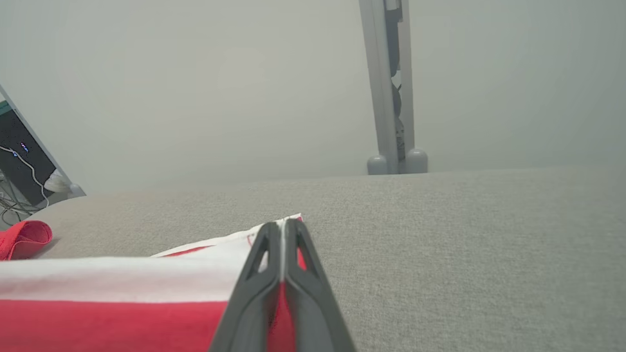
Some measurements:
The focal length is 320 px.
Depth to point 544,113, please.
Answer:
0.556 metres
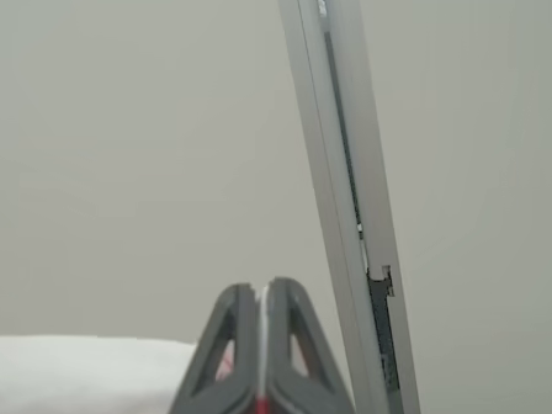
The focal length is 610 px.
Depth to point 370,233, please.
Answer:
0.632 metres
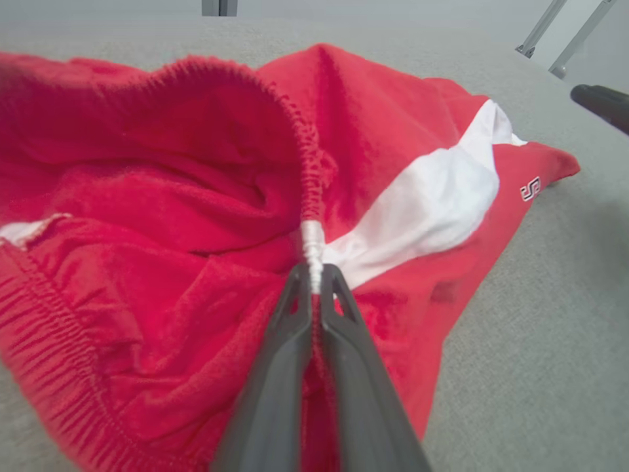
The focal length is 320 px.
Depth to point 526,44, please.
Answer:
1.034 metres
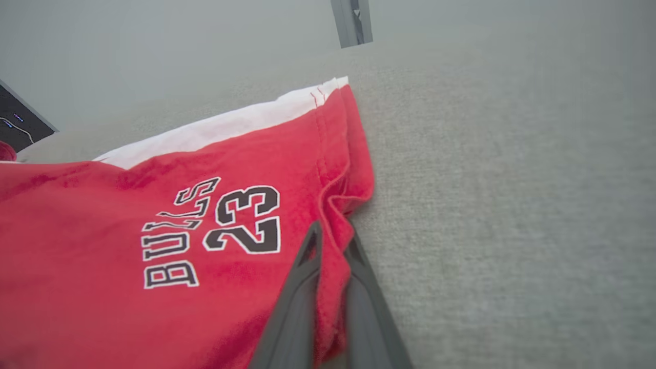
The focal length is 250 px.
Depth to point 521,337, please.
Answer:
0.066 metres
